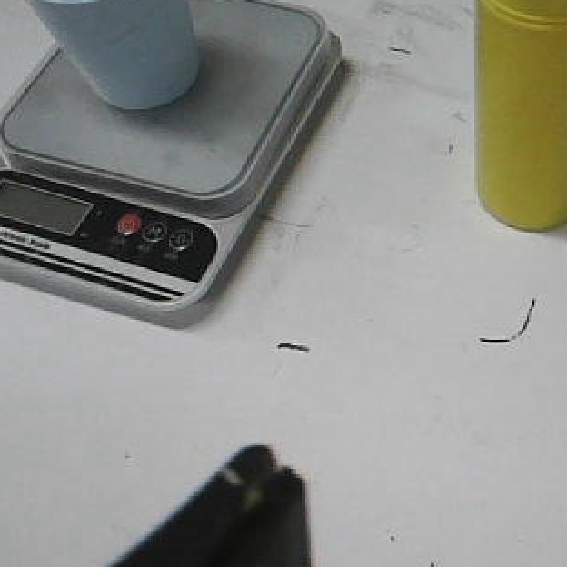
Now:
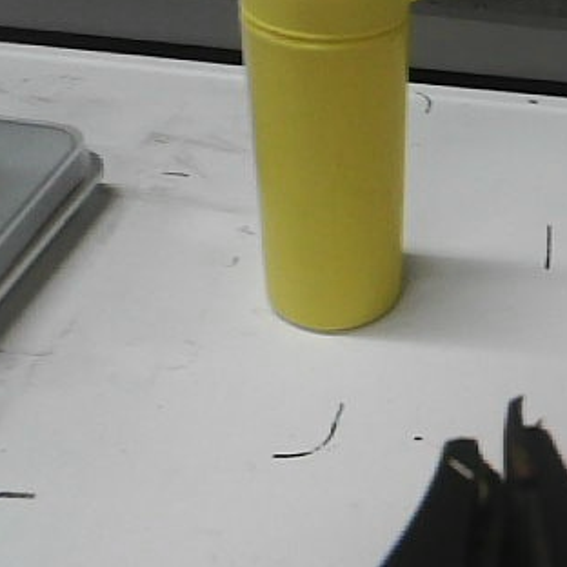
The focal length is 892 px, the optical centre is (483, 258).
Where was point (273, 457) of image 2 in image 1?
[480, 340]
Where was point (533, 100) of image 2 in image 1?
out of view
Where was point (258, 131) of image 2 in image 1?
[486, 78]
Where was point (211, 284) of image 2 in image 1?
[431, 171]
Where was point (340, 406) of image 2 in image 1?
[533, 301]
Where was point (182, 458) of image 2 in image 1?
[411, 332]
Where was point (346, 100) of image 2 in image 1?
[564, 69]
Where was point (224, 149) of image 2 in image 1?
[440, 23]
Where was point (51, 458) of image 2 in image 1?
[317, 321]
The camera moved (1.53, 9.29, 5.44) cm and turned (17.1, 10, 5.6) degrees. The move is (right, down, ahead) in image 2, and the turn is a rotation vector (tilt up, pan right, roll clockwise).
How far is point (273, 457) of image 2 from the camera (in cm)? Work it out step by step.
Same point in image 1: (480, 340)
Lens distortion: small
Corrected for the turn = (480, 340) rotated by (-17.1, -10, -5.6) degrees = (338, 637)
Disparity in y = 637 - 457 = 180 px
Pixels from centre = 637 - 258 = 379 px
Depth = (focal length * move down - pixels from centre * move ahead) / disparity = (892 * 9.29 - 379 * 5.44) / 180 = (8286.68 - 2061.76) / 180 = 6224.92 / 180 = 34.6 cm
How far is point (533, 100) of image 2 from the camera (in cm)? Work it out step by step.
Same point in image 1: out of view, so can't triangulate
Estimated depth ≈ 58.6 cm
